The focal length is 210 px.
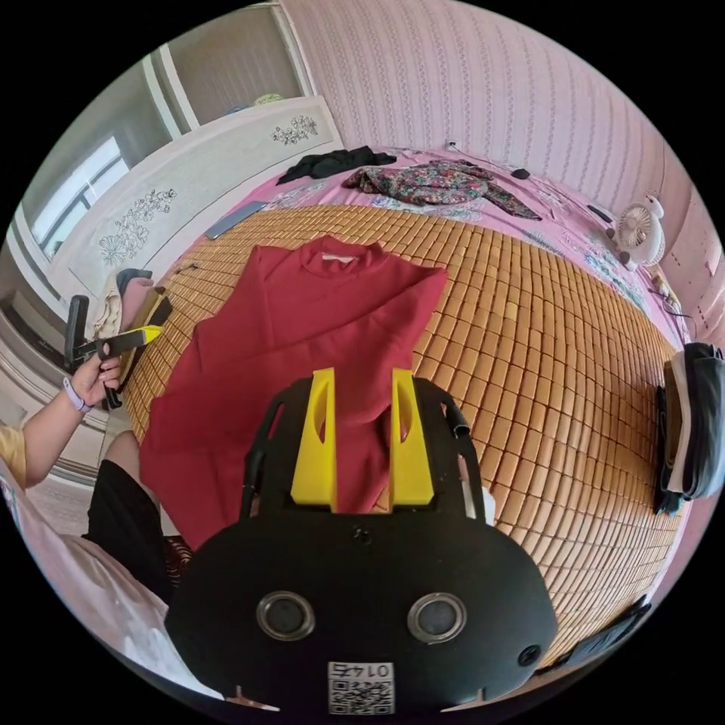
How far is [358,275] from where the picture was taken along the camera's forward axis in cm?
37.8

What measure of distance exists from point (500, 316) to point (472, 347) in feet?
0.293

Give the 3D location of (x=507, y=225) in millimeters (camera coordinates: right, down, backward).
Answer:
(400, -395, -413)

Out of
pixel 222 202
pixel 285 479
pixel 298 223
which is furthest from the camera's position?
pixel 222 202

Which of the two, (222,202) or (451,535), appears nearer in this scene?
(451,535)

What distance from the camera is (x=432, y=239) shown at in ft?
1.356

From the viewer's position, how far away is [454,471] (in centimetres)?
6.3

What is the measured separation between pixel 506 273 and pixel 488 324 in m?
0.153

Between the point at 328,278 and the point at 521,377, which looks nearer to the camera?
the point at 521,377

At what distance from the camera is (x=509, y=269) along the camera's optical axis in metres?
0.341

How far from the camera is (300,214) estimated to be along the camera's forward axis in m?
0.588

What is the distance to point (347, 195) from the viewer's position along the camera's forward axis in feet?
1.982

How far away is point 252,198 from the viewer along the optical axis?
32.17 inches

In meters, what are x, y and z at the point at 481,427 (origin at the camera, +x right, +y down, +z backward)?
(0.154, 0.074, -0.239)

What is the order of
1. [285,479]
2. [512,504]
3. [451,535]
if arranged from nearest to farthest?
[451,535]
[285,479]
[512,504]

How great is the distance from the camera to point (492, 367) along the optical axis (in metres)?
0.271

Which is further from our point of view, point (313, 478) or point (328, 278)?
point (328, 278)

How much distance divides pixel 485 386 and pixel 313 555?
0.289 meters

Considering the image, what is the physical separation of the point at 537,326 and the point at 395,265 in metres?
0.282

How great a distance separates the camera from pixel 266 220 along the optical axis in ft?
2.089

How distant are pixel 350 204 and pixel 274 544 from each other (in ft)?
2.562

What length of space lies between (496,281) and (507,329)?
0.388ft

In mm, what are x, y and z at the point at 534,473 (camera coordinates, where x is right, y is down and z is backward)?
(223, 133, -197)
